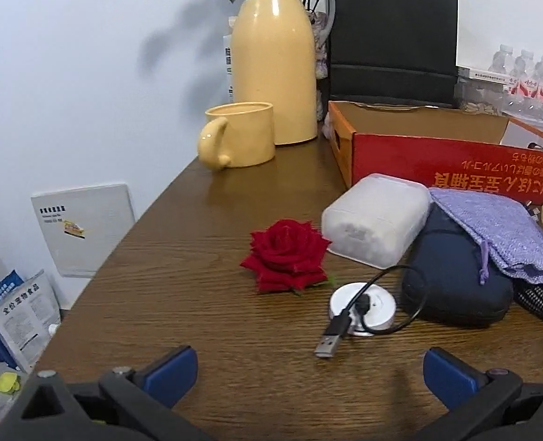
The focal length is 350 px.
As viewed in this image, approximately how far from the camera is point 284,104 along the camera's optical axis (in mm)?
516

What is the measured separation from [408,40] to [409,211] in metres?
0.51

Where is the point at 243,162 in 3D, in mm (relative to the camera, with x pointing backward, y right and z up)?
(-463, -39, 79)

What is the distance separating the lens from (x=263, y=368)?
0.17 metres

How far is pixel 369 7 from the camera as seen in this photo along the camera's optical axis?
22.34 inches

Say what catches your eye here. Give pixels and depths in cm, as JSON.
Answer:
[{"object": "navy pouch", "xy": [456, 280], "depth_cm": 18.0}, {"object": "white puck charger", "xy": [362, 309], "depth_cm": 19.0}, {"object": "frosted plastic case", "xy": [374, 218], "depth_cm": 23.9}, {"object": "brown worktop", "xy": [170, 285], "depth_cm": 24.7}, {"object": "purple drawstring bag", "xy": [505, 234], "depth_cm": 20.4}]

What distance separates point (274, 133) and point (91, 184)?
2.337 feet

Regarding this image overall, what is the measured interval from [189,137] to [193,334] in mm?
724

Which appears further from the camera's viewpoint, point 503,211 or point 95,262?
point 95,262

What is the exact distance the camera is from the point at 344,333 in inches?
6.98

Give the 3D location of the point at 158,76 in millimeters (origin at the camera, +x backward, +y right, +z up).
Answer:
(-784, -285, 361)

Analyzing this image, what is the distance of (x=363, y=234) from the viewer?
241 mm

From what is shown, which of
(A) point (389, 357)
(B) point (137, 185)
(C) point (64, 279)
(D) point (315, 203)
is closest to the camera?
(A) point (389, 357)

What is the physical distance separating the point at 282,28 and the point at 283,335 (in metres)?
0.45

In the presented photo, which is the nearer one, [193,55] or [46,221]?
[193,55]

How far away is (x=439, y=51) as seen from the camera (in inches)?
22.49

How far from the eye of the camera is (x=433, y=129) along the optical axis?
1.690ft

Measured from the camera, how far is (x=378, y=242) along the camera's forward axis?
0.774 feet
